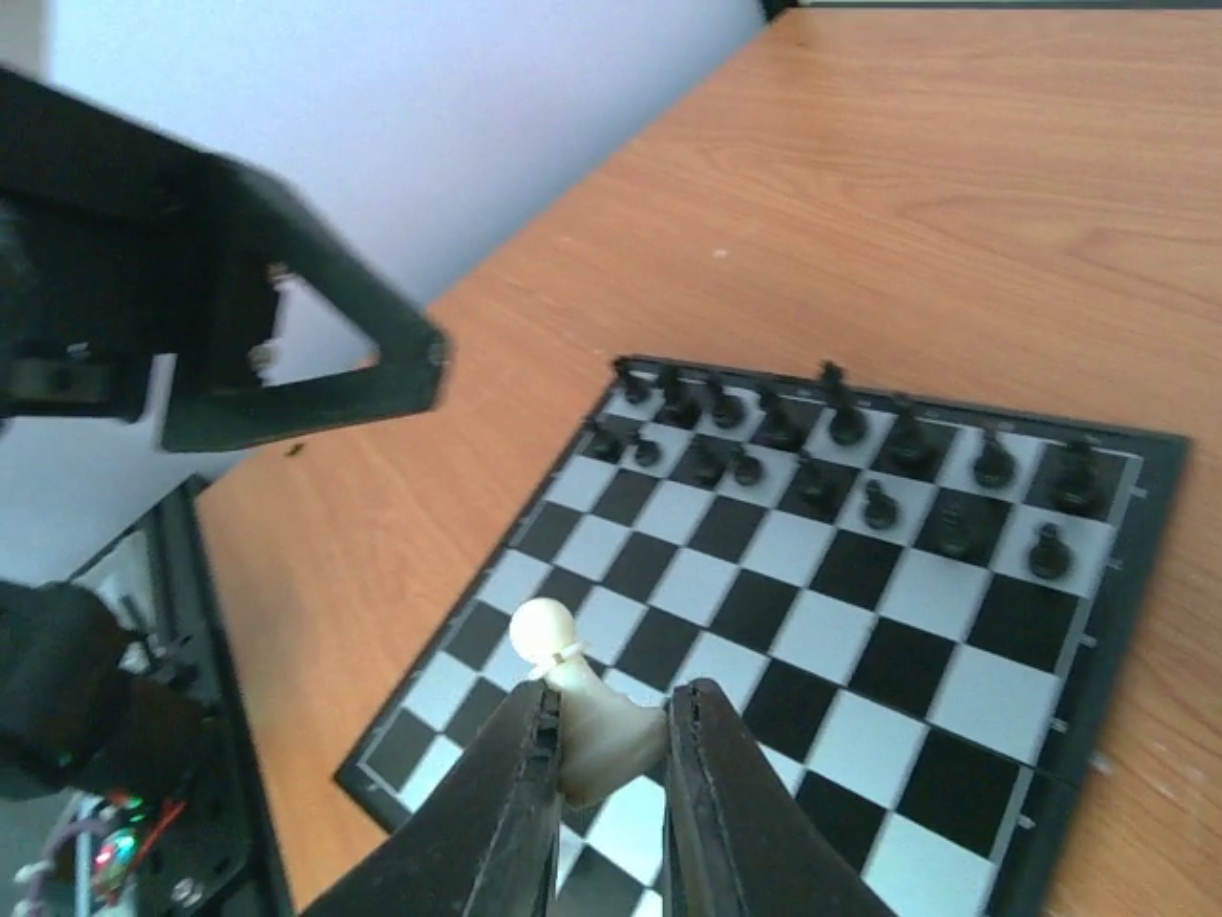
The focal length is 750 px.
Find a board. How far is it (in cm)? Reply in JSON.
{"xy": [923, 692], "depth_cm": 26.3}
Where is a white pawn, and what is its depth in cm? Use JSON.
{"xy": [613, 740], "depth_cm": 8.4}
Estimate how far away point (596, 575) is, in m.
0.361
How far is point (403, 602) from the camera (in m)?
0.434
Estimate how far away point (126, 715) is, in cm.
38.1
